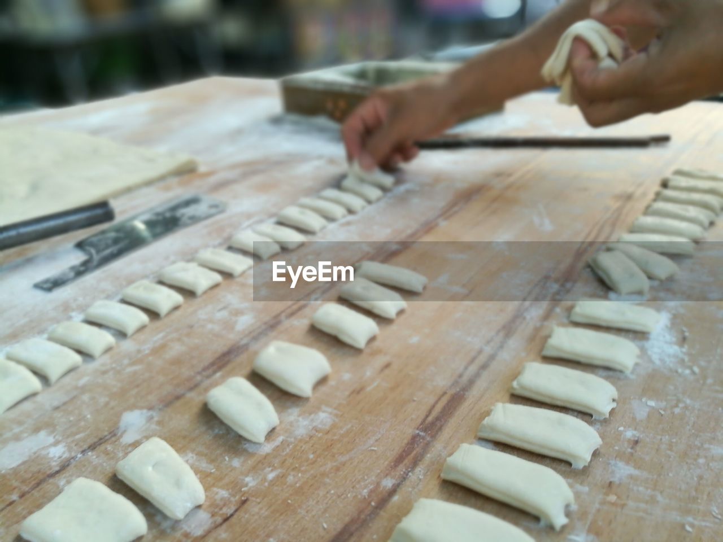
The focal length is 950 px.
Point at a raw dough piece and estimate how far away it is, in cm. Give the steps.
Position in the image: (511, 482)
Edges: (449, 457), (573, 503)
Apparent span = √((573 - 449)² + (503 - 457)²) = 132 px
Physical span ≈ 8.8 cm
Depth = focal length × physical span / apparent span = 950 × 8.8 / 132 = 63.3 cm
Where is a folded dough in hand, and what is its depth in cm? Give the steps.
Position in the image: (596, 43)
Edges: (547, 82), (612, 30)
Apparent span = √((612 - 547)² + (82 - 30)²) = 83 px
Physical span ≈ 7.3 cm
Depth = focal length × physical span / apparent span = 950 × 7.3 / 83 = 83.6 cm
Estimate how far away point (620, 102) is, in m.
0.85
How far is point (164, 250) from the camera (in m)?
0.91
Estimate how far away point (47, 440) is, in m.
0.68
